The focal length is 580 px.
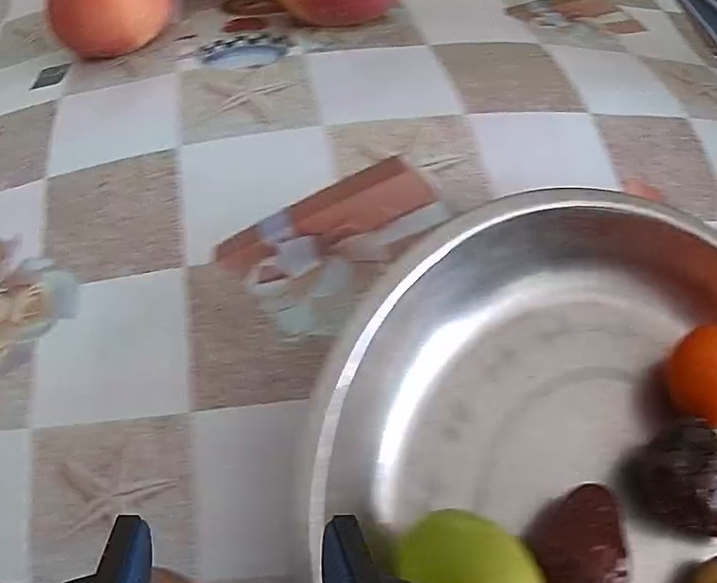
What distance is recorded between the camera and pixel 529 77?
27.4 cm

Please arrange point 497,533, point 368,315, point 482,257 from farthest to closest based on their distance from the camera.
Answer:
point 482,257, point 368,315, point 497,533

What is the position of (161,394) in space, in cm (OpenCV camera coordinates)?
(-7.1, 3.7, 20.0)

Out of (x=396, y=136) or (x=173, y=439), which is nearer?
(x=173, y=439)

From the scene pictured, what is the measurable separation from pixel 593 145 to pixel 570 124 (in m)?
0.014

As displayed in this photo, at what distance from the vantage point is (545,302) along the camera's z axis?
8.64 inches

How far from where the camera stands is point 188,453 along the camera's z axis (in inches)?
7.50

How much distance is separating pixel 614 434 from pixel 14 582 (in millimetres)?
228

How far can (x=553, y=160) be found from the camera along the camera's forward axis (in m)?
0.248

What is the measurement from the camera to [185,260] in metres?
0.224

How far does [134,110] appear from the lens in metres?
0.262

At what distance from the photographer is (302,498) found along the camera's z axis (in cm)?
15.6

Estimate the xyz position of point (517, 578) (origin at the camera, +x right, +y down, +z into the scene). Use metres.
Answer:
(0.048, 0.077, 0.145)

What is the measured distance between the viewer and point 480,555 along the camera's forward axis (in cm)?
14.9

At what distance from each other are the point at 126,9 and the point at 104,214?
11.9cm

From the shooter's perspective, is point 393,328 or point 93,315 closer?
point 393,328

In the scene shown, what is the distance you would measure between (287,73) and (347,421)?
0.594 ft

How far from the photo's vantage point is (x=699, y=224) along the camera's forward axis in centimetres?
20.8

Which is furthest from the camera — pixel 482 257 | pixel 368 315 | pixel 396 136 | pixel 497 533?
pixel 396 136

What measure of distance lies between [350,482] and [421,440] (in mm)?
34

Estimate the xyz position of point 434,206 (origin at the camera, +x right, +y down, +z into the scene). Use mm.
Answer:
(32, -35, 236)

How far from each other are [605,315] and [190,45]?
0.247 m

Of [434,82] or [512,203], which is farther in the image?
[434,82]
